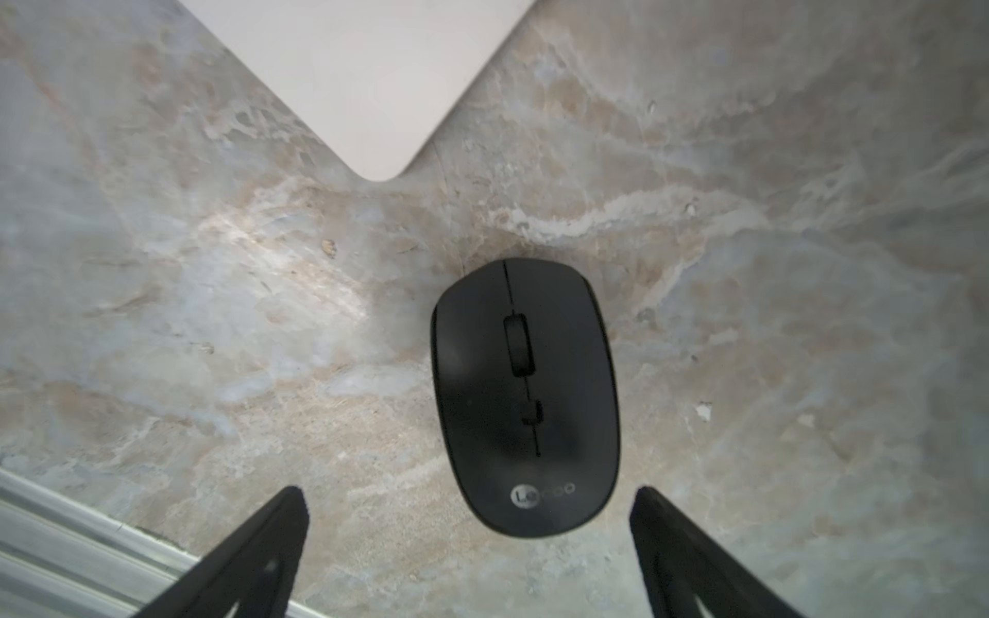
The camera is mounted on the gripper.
Q1. What's the grasp width for the black mouse at (523,374)? Use mm.
A1. Around 57 millimeters, I'd say.

Q2. Can u tell how long the black mouse at (523,374) is
Use mm.
A2. I'd guess 86 millimeters.

